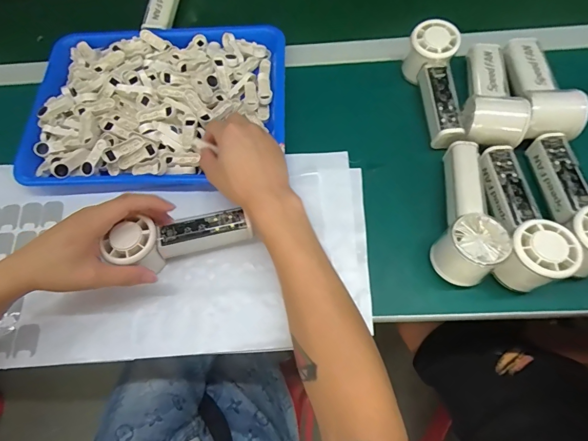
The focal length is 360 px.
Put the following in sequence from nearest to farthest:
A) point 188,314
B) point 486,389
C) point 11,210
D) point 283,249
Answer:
point 283,249, point 188,314, point 11,210, point 486,389

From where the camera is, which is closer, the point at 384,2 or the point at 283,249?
the point at 283,249

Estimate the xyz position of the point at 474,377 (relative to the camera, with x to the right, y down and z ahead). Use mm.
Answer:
(264, 231, 546)

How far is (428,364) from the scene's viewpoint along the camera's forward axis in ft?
1.955

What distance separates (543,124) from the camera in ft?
1.376

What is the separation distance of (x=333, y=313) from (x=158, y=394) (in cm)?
29.5

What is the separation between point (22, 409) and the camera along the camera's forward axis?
1.048 m

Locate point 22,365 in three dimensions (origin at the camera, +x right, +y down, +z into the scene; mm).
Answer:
(-287, 154, 359)

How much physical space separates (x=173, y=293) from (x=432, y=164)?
0.341 m

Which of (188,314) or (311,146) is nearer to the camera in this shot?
(188,314)

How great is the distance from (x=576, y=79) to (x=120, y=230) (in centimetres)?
59.7

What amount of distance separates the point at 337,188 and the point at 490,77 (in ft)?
0.763

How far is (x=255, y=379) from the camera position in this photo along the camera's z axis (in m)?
0.531

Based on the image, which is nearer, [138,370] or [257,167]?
[257,167]

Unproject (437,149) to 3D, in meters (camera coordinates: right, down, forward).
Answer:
(0.175, -0.086, 0.452)

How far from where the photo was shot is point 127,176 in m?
0.426

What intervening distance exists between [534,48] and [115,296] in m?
0.594

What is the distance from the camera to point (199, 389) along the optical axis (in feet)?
1.612

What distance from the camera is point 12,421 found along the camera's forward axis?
1027 mm

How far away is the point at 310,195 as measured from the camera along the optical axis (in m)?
0.426

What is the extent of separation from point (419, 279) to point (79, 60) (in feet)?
1.770

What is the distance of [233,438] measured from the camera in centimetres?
44.9

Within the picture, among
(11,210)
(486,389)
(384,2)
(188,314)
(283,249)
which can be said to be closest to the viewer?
(283,249)
